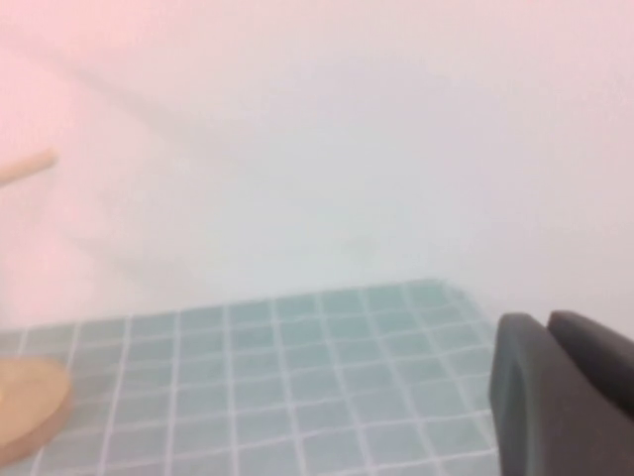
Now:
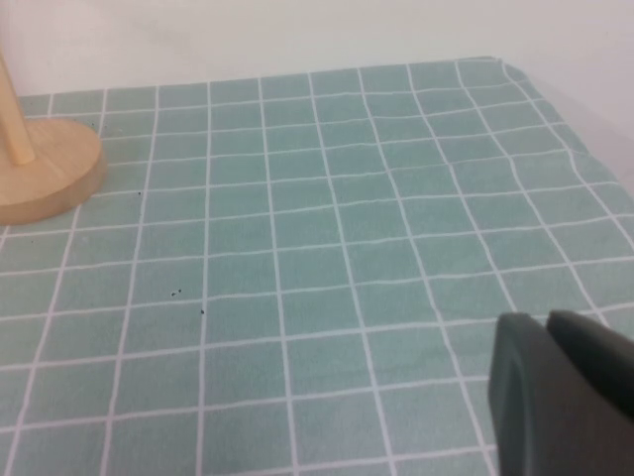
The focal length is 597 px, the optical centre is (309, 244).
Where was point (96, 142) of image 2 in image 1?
[64, 380]
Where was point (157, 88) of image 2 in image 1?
[128, 319]
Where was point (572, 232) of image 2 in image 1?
hidden
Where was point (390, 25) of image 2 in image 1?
[342, 256]
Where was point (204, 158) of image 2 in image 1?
[169, 389]
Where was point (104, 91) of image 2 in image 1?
[76, 324]
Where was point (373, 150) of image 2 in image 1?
[332, 374]
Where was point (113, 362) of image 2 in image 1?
out of view
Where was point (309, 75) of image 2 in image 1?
[273, 301]
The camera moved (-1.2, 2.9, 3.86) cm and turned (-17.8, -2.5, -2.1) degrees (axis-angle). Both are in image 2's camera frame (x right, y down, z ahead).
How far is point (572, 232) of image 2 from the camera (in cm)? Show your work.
Same point in image 1: hidden, so can't triangulate
Estimated depth ≈ 42.7 cm
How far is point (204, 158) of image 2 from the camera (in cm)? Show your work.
Same point in image 1: (169, 389)
Lens distortion: small
With the camera's turn undone = (169, 389) rotated by (17.8, 2.5, 2.1) degrees = (198, 196)
Parallax in y = 196 − 158 = 38 px
Pixels from centre = 196 − 244 = -48 px
Depth = (focal length × move down − pixels from centre × move ahead) ÷ parallax = (597 × 2.9 − (-48) × 3.86) ÷ 38 = (1731.3 − (-185.28)) ÷ 38 = 1916.58 ÷ 38 = 50.4 cm
